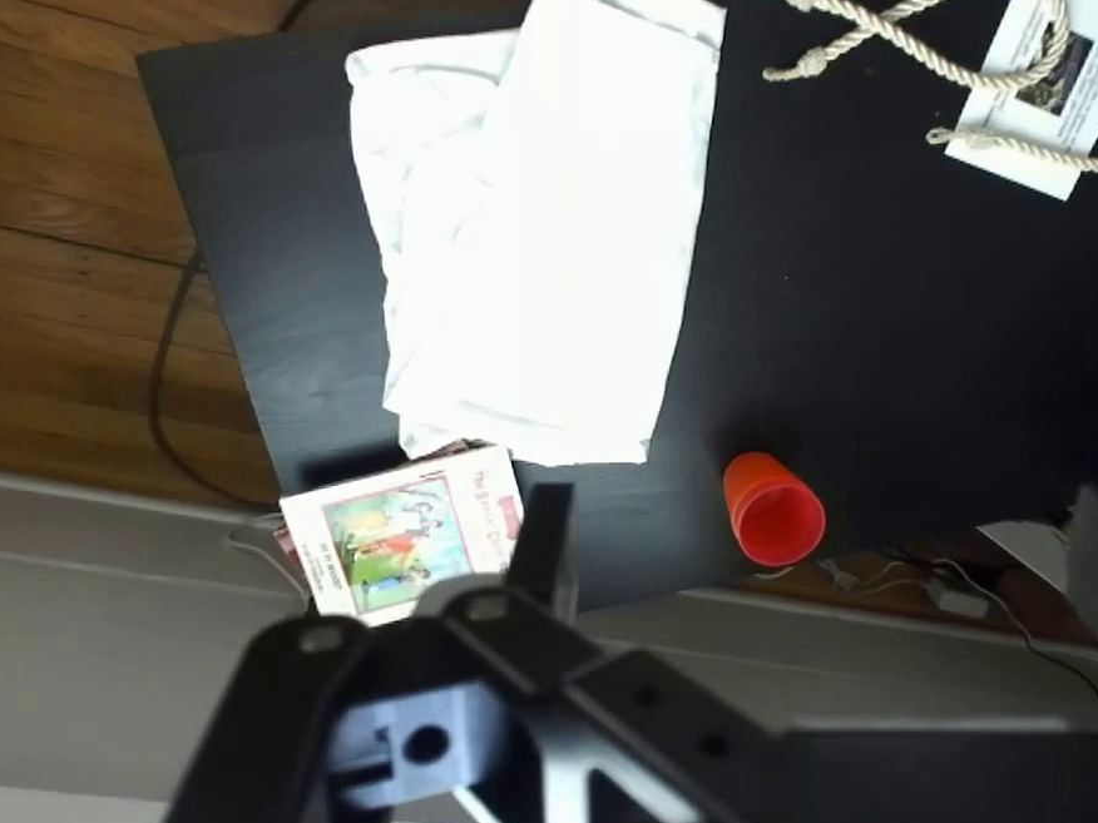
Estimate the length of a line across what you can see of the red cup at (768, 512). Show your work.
True span ≈ 11.0 cm
Opposite edges: (724, 468), (810, 554)
Span in the image = √((810 − 724)² + (554 − 468)²) = 122 px
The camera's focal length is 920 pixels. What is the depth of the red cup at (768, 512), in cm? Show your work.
Depth = focal length × true span / span in the image = 920 × 11.0 / 122 = 83.0 cm
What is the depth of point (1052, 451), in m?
0.92
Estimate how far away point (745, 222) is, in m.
0.79
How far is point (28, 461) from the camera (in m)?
1.26
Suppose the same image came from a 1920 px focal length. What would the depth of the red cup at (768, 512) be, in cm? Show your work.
Depth = focal length × true span / span in the image = 1920 × 11.0 / 122 = 173.1 cm
